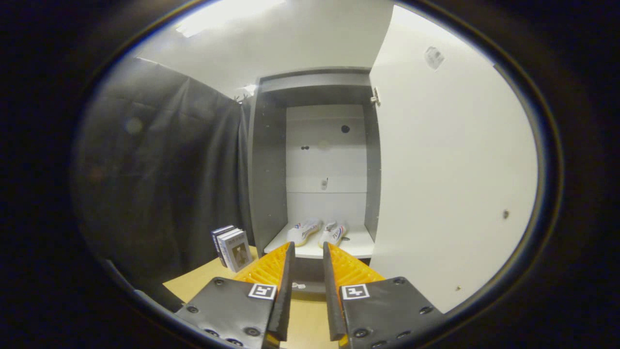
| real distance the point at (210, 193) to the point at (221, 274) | 20.8 inches |
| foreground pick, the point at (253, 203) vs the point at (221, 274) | The point at (253, 203) |
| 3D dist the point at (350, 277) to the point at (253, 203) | 14.2 inches |
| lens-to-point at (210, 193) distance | 31.1 inches |
